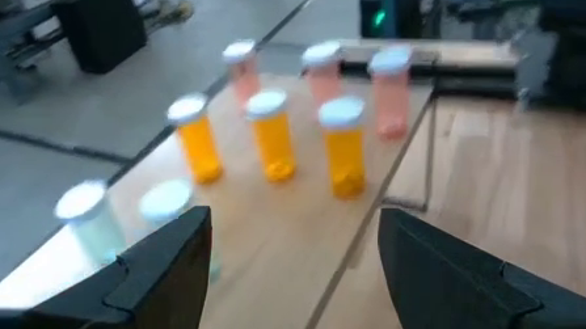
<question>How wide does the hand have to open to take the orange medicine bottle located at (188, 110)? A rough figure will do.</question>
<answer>It's about 2 cm across.</answer>
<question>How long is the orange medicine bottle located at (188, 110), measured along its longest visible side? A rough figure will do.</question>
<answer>Somewhere around 7 cm.</answer>
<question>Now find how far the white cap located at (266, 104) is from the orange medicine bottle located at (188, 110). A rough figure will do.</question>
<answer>Approximately 5 cm.</answer>
